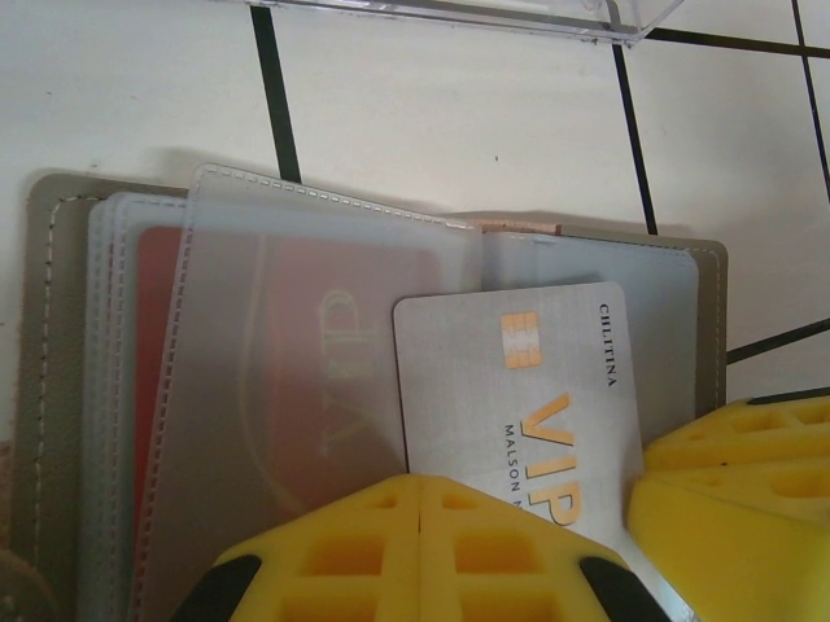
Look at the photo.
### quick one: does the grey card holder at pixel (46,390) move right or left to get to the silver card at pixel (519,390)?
right

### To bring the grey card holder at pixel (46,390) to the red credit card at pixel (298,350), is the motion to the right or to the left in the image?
right

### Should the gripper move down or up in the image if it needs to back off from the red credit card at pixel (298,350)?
down

